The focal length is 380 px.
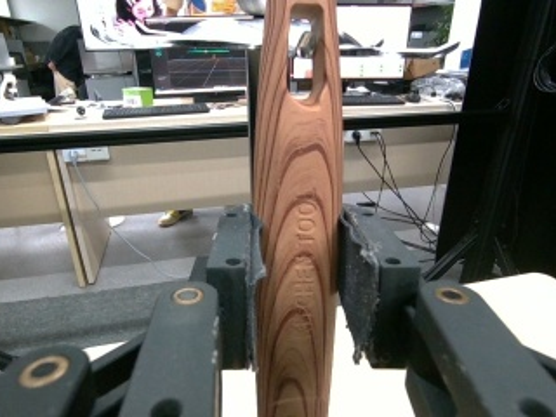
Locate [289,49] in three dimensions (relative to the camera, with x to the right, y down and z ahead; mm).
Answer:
(3, -42, 99)

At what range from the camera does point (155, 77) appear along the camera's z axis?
1.71 metres

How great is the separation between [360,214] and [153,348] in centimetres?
6.6

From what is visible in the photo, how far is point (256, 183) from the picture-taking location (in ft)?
0.34

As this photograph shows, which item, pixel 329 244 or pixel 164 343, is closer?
pixel 164 343

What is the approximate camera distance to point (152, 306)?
154.5cm

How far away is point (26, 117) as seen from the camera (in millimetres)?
1445

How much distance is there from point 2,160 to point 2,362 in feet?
2.37

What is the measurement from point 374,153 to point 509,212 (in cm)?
57.3

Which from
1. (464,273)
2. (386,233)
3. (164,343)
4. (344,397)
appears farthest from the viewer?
(464,273)

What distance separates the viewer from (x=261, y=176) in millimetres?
100

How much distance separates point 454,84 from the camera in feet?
5.83

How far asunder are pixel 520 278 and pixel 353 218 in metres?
0.69

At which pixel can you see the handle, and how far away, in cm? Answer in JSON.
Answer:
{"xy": [297, 216], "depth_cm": 9.8}

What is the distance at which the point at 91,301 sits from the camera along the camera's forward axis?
1564 millimetres

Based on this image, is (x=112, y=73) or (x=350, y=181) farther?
(x=112, y=73)

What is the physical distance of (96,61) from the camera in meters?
3.60

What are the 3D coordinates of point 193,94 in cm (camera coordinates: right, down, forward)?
(-40.1, -54.1, 178.0)
